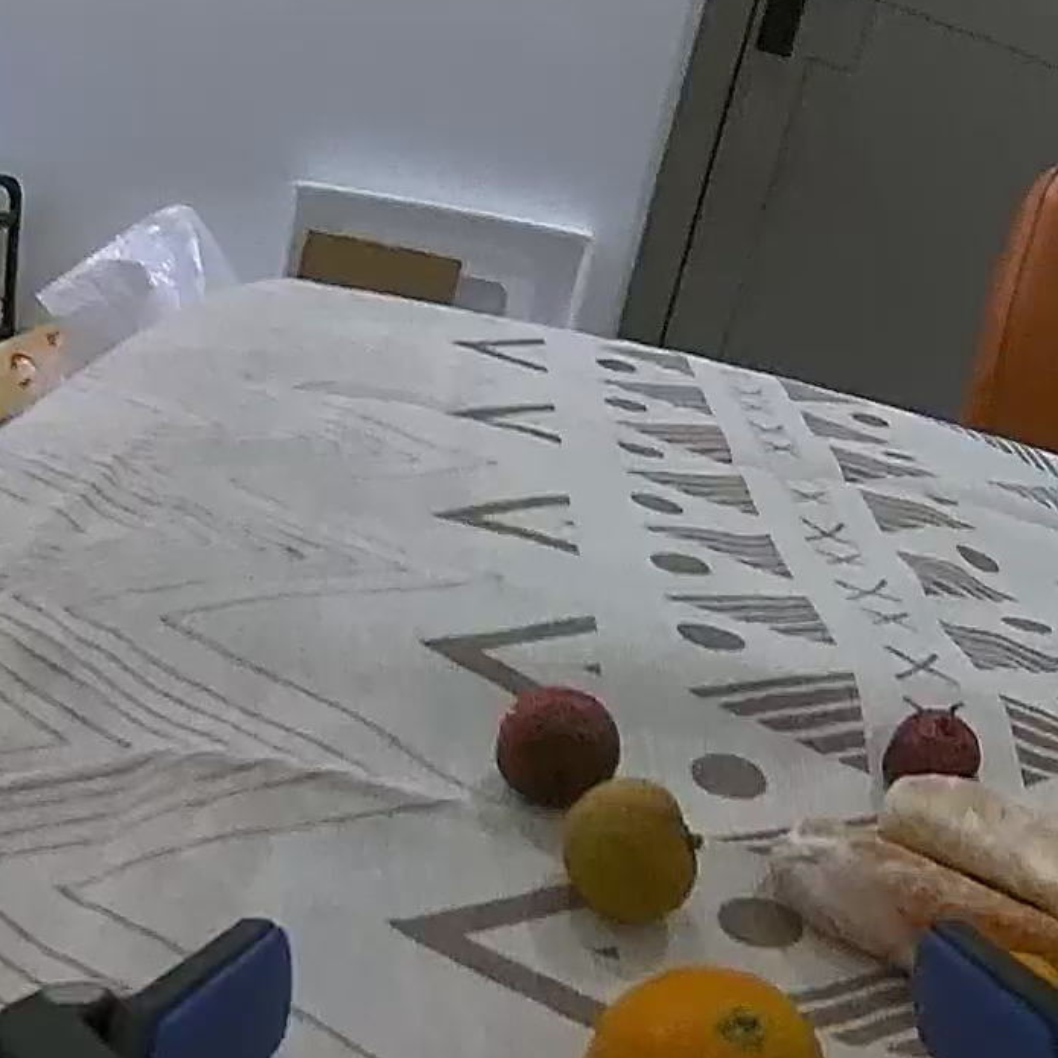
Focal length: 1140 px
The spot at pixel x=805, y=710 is 0.0 cm above the tabletop.
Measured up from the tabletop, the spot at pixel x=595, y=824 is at 1.6 cm.
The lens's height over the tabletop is 15.7 cm.
